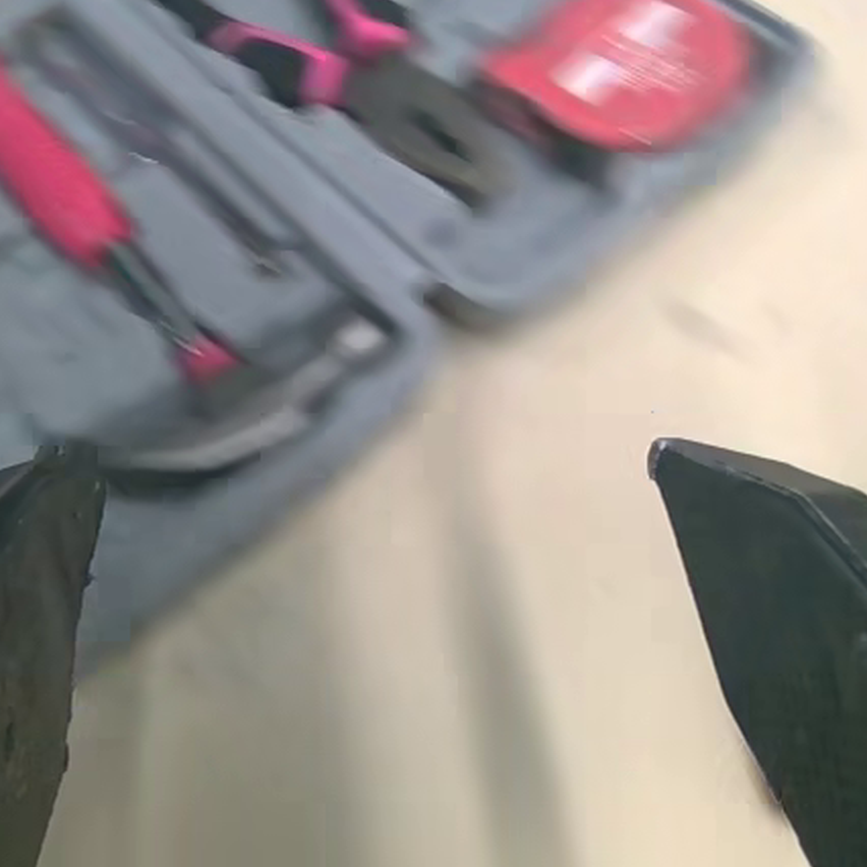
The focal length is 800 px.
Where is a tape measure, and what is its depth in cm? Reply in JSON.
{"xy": [640, 60], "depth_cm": 21.4}
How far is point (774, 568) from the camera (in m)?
0.07
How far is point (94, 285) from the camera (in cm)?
21.8
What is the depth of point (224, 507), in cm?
17.9
